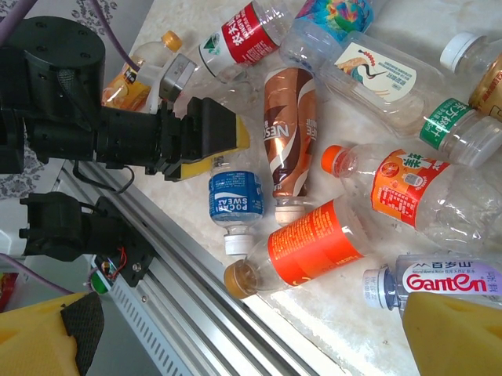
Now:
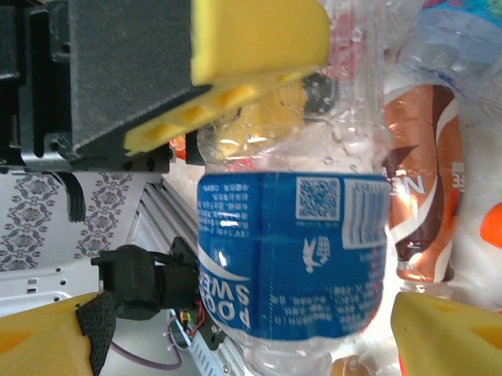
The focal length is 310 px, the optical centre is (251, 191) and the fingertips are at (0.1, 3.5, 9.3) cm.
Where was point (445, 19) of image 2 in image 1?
[305, 26]
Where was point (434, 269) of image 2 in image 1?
[293, 188]
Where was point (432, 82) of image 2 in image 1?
[298, 67]
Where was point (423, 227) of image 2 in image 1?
[287, 160]
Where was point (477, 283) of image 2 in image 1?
[320, 200]
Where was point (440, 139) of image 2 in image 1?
[300, 103]
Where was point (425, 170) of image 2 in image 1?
[290, 121]
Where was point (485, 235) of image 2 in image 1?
[324, 166]
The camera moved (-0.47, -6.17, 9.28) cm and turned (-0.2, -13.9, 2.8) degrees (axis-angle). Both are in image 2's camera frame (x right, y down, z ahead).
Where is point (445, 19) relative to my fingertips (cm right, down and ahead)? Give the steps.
In image 1: (305, 26)
Lens distortion: small
With the camera's turn undone = (305, 26) rotated by (0.2, 13.9, -2.8) degrees = (379, 8)
Shift in x = 379 − 445 = -66 px
Pixels from centre = 379 − 251 = 128 px
Depth = (focal length × move right − pixels from centre × move ahead) ÷ shift = (310 × (-0.47) − 128 × 9.28) ÷ (-66) = (-145.7 − 1187.84) ÷ (-66) = -1333.54 ÷ (-66) = 20.2 cm
Right of the camera ≈ 12.9 cm
Down from the camera ≈ -11.4 cm
From the fingertips = (right, down, depth) − fingertips = (12.9, -11.4, 20.2) − (0.1, 3.5, 9.3) = (12.8, -14.9, 10.9) cm
Between the fingers? no
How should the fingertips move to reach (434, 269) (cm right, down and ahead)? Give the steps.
In image 1: (293, 188)
Lens distortion: small
With the camera's turn undone = (293, 188) rotated by (0.2, 13.9, -2.8) degrees = (374, 183)
Shift in y = 183 − 269 = -86 px
Pixels from centre = 183 − 191 = -8 px
Depth = (focal length × move down − pixels from centre × move ahead) ÷ shift = (310 × (-6.17) − (-8) × 9.28) ÷ (-86) = (-1912.7 − (-74.24)) ÷ (-86) = -1838.46 ÷ (-86) = 21.4 cm
Right of the camera ≈ 12.8 cm
Down from the camera ≈ 5.5 cm
From the fingertips = (right, down, depth) − fingertips = (12.8, 5.5, 21.4) − (0.1, 3.5, 9.3) = (12.7, 2.0, 12.1) cm
Between the fingers? no
